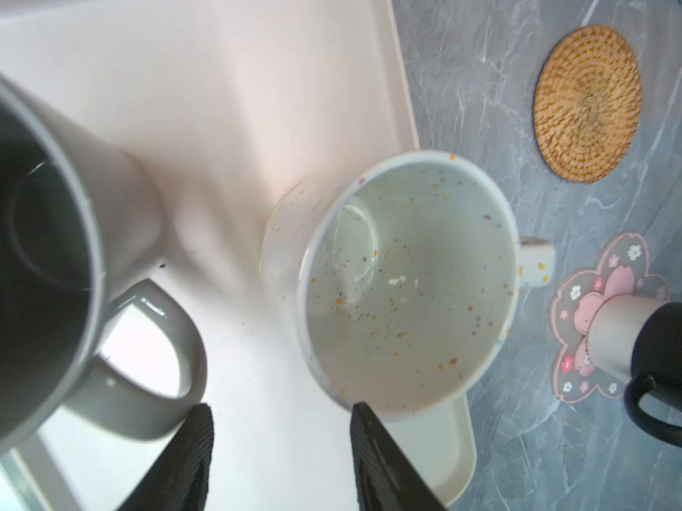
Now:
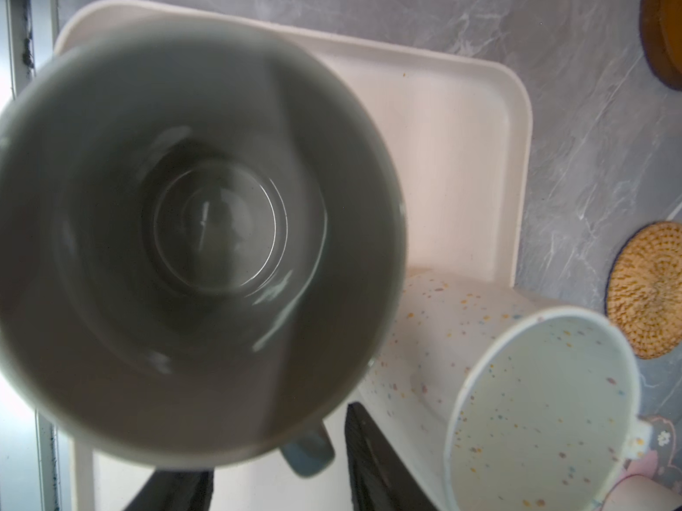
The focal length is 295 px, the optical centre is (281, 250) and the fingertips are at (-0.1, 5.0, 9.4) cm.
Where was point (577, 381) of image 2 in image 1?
[466, 230]
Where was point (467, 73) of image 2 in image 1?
out of view
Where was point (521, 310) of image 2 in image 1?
[349, 179]
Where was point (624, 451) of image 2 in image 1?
[517, 282]
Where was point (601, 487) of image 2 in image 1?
[502, 326]
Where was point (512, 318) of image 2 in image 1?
[336, 192]
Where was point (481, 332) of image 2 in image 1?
[312, 218]
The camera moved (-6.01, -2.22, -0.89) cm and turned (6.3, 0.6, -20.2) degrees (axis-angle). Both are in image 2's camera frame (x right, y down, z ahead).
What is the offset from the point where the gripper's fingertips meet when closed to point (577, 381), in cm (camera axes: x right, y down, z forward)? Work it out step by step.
Same point in image 1: (466, 230)
Lens distortion: small
Corrected for the turn = (466, 230) rotated by (-6.3, -0.6, 20.2) degrees = (454, 327)
Parallax in x = 454 − 577 = -123 px
Pixels from centre = 454 − 281 = 173 px
Depth = (focal length × move right − pixels from centre × move ahead) ÷ parallax = (295 × (-6.01) − 173 × (-0.89)) ÷ (-123) = (-1772.95 − (-153.97)) ÷ (-123) = -1618.98 ÷ (-123) = 13.2 cm
Right of the camera ≈ 13.3 cm
Down from the camera ≈ 5.5 cm
From the fingertips = (right, down, depth) − fingertips = (13.3, 5.5, 13.2) − (-0.1, 5.0, 9.4) = (13.4, 0.5, 3.8) cm
Between the fingers? no
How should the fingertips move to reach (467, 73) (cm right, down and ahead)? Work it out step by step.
Same point in image 1: out of view, so can't triangulate
Depth by eye ≈ 18.2 cm
Right of the camera ≈ 11.6 cm
Down from the camera ≈ -10.3 cm
From the fingertips = (right, down, depth) − fingertips = (11.6, -10.3, 18.2) − (-0.1, 5.0, 9.4) = (11.7, -15.3, 8.8) cm
Between the fingers? no
